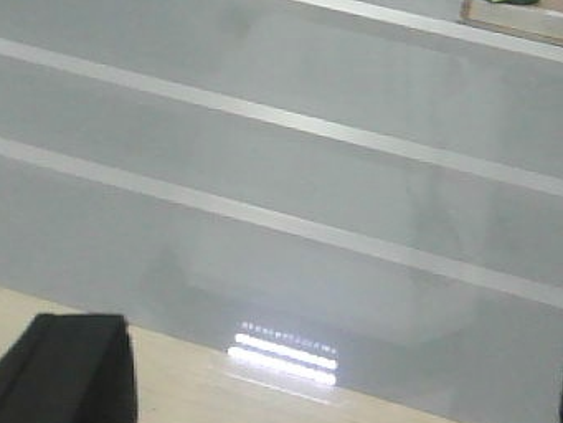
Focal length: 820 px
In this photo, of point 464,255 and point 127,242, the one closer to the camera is point 464,255.
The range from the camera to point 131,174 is 0.467 metres.
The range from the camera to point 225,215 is 0.462 metres.
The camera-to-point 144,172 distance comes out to 0.463 metres.
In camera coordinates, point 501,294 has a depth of 0.434 metres.
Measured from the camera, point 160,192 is 0.467 metres away.
